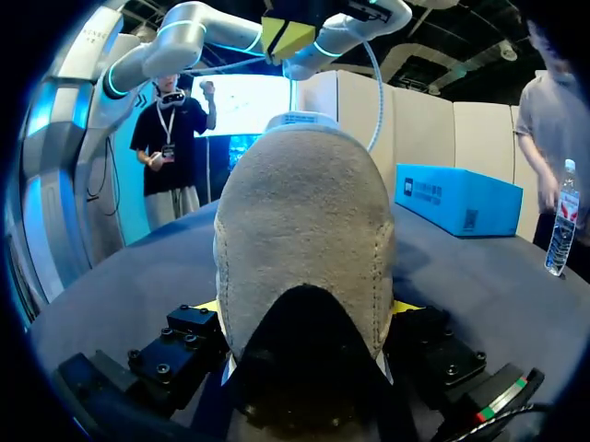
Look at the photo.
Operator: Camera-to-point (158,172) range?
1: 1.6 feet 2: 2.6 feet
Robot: 2
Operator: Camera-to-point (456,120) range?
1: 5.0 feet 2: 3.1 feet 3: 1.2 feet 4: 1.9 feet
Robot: 1
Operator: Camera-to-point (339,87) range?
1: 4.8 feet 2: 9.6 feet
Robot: 1
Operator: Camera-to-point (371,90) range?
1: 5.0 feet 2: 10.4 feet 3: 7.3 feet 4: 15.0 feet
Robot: 1
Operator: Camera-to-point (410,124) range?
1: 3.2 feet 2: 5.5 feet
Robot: 2
